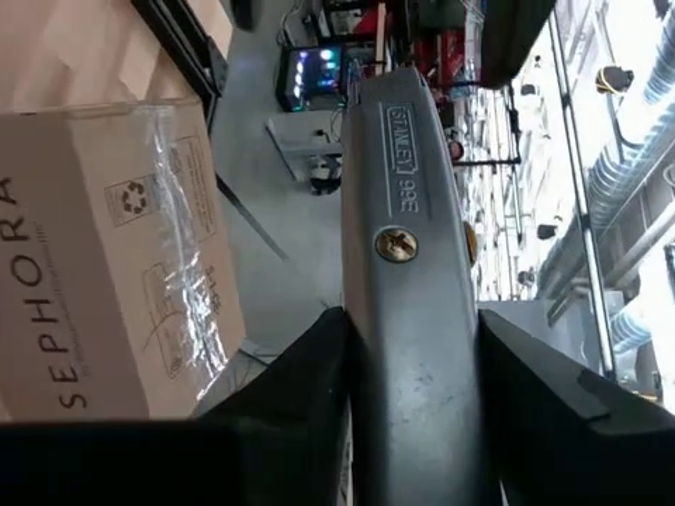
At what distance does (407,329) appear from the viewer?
3.59 inches

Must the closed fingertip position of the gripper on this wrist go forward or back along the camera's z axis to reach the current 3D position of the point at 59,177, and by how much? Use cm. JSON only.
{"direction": "forward", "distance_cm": 19.0}

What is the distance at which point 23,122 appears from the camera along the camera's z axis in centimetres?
29.0

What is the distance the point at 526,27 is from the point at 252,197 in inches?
123.23

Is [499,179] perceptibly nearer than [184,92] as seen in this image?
No

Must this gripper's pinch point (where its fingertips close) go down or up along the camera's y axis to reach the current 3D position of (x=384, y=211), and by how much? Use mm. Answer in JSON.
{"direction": "up", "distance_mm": 27}

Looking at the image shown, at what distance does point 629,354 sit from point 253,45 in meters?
3.717

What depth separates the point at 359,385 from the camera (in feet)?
0.291

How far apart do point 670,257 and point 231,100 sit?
288.4cm

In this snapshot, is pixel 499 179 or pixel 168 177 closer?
pixel 168 177

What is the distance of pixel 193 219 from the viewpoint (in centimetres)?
41.2

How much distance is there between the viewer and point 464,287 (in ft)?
0.317

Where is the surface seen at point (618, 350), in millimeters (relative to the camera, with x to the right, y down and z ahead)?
(2267, 790, 3516)

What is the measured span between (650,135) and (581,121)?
2.717 ft

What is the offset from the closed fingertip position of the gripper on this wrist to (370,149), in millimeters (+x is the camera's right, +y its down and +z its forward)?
(-11, -44, 7)

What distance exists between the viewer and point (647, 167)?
11.607ft

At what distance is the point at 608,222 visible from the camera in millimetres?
4022

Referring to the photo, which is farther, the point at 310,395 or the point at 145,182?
the point at 145,182

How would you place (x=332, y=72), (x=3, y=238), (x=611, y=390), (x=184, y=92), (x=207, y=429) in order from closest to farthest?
(x=207, y=429) < (x=611, y=390) < (x=3, y=238) < (x=184, y=92) < (x=332, y=72)

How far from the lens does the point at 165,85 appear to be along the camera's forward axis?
591 mm

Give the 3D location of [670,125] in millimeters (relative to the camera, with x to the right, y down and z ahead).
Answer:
(2443, -935, 3149)

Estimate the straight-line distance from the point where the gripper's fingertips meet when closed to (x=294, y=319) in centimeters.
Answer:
383.0

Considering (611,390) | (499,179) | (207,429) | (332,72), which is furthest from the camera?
(499,179)

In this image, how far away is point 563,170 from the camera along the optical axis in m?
4.247

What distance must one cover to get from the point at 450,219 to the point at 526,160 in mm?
4727

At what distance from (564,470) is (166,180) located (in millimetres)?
363

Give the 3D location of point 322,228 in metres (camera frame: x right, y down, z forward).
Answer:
(-0.140, -0.254, 4.722)
